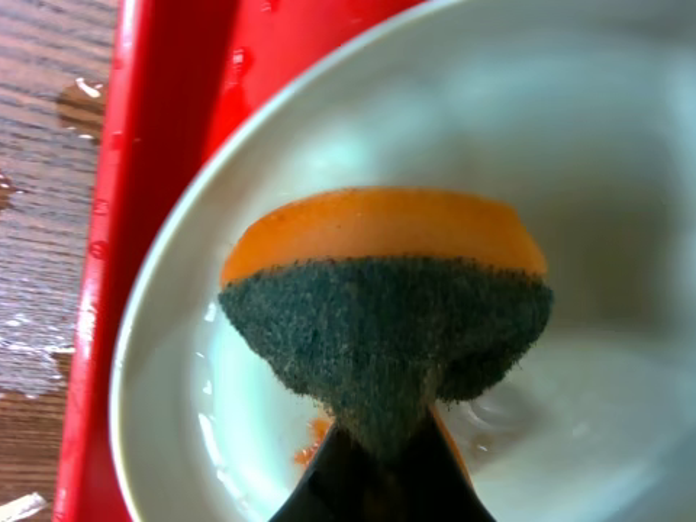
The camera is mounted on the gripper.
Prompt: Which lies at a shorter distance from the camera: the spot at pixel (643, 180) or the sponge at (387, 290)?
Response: The sponge at (387, 290).

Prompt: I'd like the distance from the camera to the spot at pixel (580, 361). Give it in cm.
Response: 12.1 centimeters.

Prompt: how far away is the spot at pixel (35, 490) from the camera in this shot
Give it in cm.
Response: 12.7 centimeters.

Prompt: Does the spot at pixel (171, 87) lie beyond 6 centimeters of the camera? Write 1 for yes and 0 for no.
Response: 1

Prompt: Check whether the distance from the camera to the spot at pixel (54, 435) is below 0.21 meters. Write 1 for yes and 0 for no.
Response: 1

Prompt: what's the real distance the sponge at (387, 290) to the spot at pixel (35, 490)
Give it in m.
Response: 0.114 meters.

